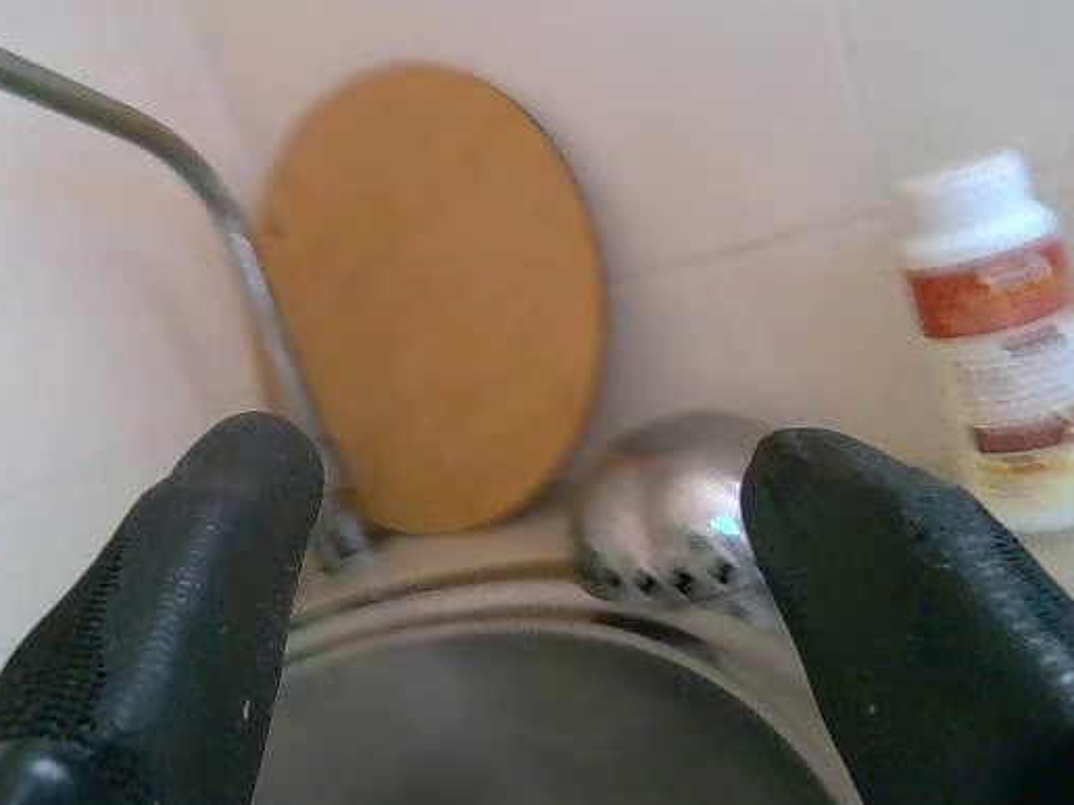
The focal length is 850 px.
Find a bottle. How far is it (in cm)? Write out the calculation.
Pixel: (981, 251)
Endpoints: (961, 168), (1057, 529)
Size in pixels = sqrt((1057 - 961)^2 + (529 - 168)^2) = 374 px
True size: about 13.3 cm
Distance = focal length * true size / size in pixels = 850 * 13.3 / 374 = 30.2 cm
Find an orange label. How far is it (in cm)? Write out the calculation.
Pixel: (1004, 293)
Endpoints: (987, 261), (1002, 328)
Size in pixels = sqrt((1002 - 987)^2 + (328 - 261)^2) = 69 px
True size: about 2.4 cm
Distance = focal length * true size / size in pixels = 850 * 2.4 / 69 = 29.6 cm
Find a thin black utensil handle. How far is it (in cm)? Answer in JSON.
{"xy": [192, 632], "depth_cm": 6.4}
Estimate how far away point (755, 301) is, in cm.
42.3
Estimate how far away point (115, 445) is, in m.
0.53
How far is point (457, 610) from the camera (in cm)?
43.6
